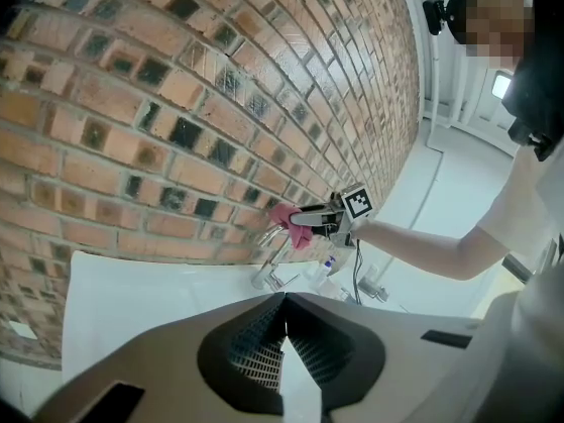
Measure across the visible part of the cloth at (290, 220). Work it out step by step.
Actual size ≈ 13.1 cm
Endpoints: (277, 204), (309, 244)
Size in the image = √((309 − 277)² + (244 − 204)²) = 51 px
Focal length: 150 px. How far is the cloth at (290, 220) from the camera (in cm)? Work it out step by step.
Depth = focal length × actual size / size in the image = 150 × 13.1 / 51 = 38.5 cm
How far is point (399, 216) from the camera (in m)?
1.385
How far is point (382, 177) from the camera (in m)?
1.039
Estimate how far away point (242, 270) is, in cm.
48.3
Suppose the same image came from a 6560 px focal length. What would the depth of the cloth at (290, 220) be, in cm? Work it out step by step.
Depth = focal length × actual size / size in the image = 6560 × 13.1 / 51 = 1685.0 cm
